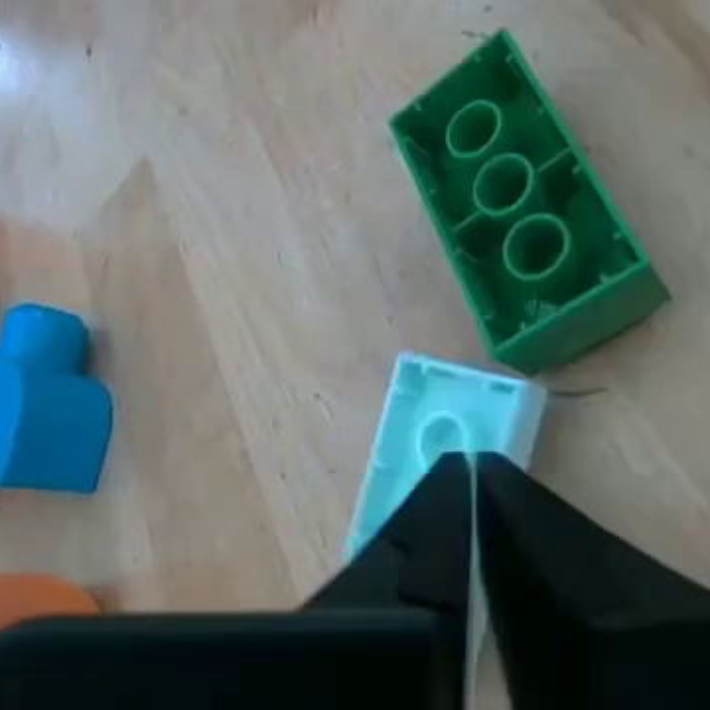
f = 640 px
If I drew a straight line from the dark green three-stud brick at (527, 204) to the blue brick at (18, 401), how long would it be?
About 16.5 cm.
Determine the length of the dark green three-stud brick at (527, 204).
About 6.5 cm.
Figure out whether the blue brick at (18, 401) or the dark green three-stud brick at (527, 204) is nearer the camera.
The dark green three-stud brick.
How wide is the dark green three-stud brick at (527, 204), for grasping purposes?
About 3.0 cm.
